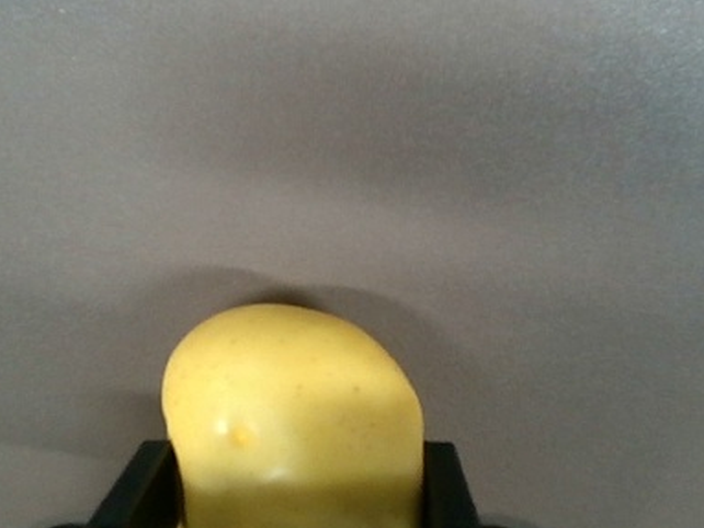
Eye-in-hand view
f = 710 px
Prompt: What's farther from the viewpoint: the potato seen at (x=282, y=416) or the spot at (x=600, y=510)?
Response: The spot at (x=600, y=510)

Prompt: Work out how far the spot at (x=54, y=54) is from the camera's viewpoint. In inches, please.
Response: Approximately 5.2 inches

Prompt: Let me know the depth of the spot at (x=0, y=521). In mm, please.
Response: Approximately 170 millimetres

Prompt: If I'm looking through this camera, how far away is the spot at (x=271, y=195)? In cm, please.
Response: Approximately 14.5 centimetres

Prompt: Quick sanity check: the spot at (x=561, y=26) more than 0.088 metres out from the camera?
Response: Yes

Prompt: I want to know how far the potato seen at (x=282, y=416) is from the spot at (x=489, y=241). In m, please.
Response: Approximately 0.056 metres

